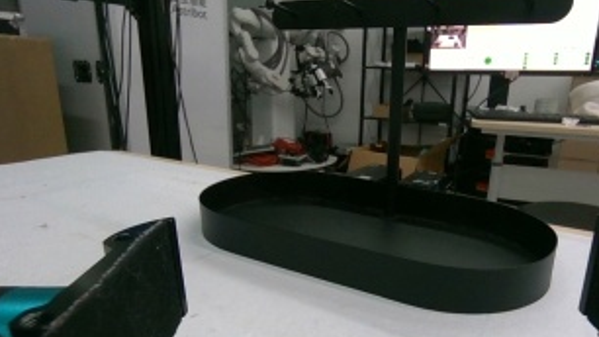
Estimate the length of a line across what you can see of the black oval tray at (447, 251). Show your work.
Real size ~ 25.1 cm
Opposite edges: (201, 211), (551, 270)
Apparent size = sqrt((551 - 201)**2 + (270 - 211)**2) = 355 px
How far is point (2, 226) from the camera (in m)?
0.371
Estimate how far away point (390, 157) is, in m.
0.391
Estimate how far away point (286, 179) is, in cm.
44.9
